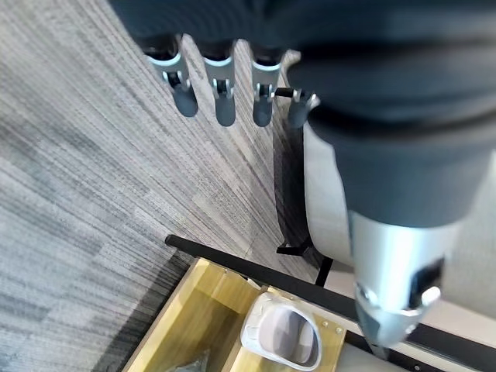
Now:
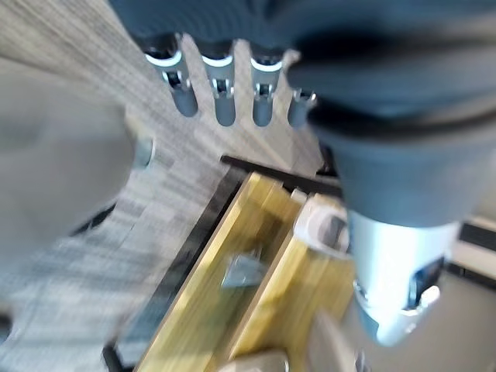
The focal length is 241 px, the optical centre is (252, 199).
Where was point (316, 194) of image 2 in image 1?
[270, 288]
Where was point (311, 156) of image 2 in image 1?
[271, 233]
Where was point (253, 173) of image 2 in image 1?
[201, 259]
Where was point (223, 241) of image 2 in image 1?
[156, 350]
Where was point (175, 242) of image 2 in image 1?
[88, 356]
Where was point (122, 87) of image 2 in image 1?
[46, 162]
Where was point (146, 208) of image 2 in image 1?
[52, 309]
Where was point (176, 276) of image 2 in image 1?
out of view
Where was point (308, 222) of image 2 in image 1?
[260, 325]
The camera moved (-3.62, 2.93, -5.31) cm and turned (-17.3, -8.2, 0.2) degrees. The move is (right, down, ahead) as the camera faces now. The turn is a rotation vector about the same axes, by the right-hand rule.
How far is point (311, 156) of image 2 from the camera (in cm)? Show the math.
In image 1: (271, 233)
Lens distortion: small
With the camera's turn undone = (271, 233) rotated by (17.3, 8.2, -0.2) degrees = (307, 159)
Shift in x = 307 − 311 = -4 px, too small to triangulate
Depth ≈ 95.7 cm
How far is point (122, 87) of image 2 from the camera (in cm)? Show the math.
In image 1: (46, 162)
Lens distortion: small
With the camera's turn undone = (46, 162) rotated by (17.3, 8.2, -0.2) degrees = (84, 91)
Shift in x = 84 − 122 = -38 px
Pixels from centre = 84 − 252 = -168 px
Depth = (focal length × move right − pixels from centre × move ahead) / shift = (241 × (-3.62) − (-168) × (-5.31)) / (-38) = (-872.42 − 892.08) / (-38) = -1764.5 / (-38) = 46.4 cm
